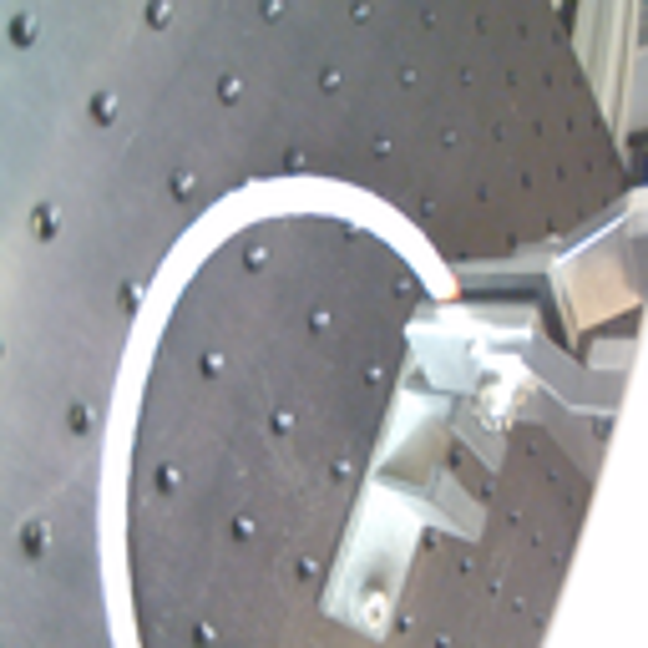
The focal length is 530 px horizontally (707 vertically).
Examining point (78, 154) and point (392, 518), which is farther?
point (392, 518)

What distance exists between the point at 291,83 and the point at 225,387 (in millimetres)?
67

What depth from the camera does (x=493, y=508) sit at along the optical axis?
0.672 feet

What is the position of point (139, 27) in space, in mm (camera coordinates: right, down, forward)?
(-45, -55, 120)

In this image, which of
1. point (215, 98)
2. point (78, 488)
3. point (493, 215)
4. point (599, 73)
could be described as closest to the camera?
point (78, 488)

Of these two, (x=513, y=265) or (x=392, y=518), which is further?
(x=392, y=518)

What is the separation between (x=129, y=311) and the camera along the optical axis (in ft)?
0.400

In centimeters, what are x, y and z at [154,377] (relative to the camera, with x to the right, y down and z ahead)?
(-4.0, 1.0, 12.3)

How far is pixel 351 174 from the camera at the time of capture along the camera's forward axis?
16.0 cm

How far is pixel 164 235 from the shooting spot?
0.125 m

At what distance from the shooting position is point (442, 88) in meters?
0.186

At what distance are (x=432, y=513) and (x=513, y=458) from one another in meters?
0.077

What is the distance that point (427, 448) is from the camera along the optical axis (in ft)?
0.536

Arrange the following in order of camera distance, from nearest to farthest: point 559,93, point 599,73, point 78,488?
point 78,488 → point 559,93 → point 599,73

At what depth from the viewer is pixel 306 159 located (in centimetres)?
15.0

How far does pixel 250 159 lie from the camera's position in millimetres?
139

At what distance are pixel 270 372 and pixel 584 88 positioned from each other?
0.227 m

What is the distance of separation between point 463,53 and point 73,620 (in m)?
0.194

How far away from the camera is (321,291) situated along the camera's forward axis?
0.501 feet

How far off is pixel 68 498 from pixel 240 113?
8.5 cm

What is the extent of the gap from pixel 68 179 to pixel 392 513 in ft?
0.394

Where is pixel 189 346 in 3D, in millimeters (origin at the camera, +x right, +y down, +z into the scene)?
(-32, 4, 129)

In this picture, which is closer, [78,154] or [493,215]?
[78,154]
